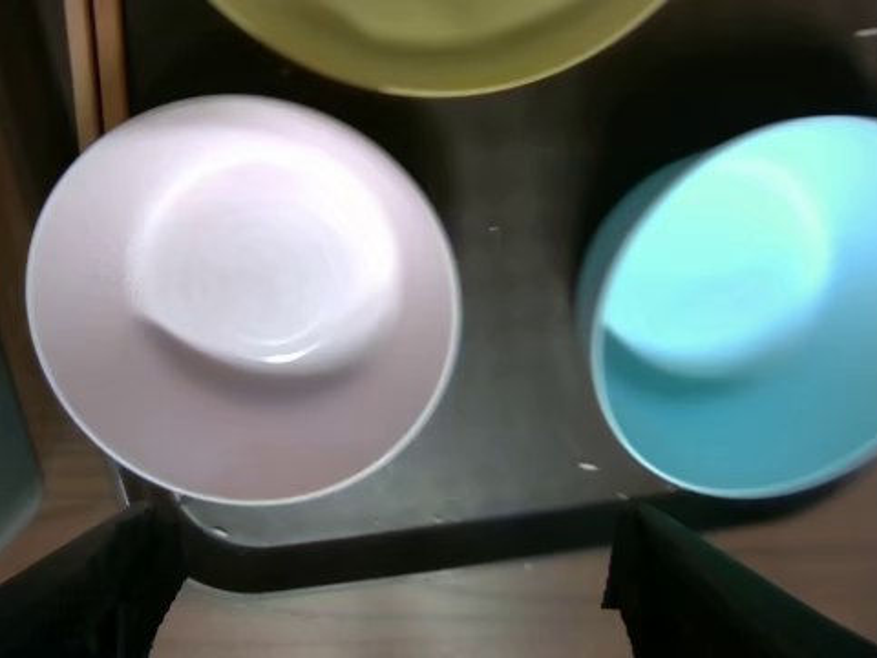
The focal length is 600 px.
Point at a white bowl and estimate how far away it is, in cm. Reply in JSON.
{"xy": [242, 284], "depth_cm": 20.7}
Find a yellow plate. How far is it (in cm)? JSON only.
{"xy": [397, 46], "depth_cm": 18.4}
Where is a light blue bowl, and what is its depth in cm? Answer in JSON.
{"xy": [770, 293], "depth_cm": 22.0}
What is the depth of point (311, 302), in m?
0.211
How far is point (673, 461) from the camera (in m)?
0.197
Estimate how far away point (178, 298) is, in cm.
20.7
